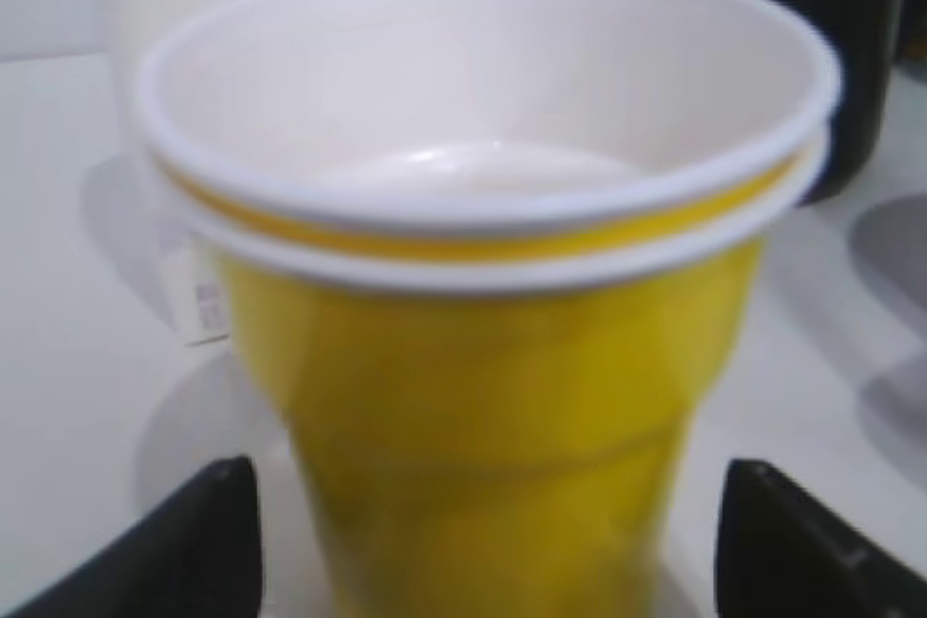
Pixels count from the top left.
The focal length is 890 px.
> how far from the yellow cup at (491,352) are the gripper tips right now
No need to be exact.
Around 5 cm to the yellow cup at (491,352).
